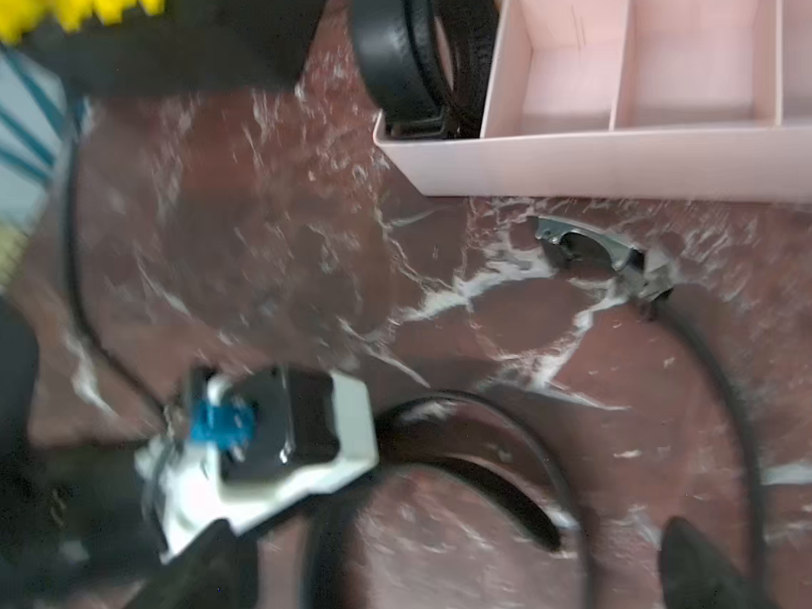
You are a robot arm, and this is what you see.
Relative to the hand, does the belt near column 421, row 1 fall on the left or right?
left
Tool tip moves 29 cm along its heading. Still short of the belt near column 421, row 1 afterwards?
no
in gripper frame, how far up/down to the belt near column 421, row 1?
up: 9.1 cm
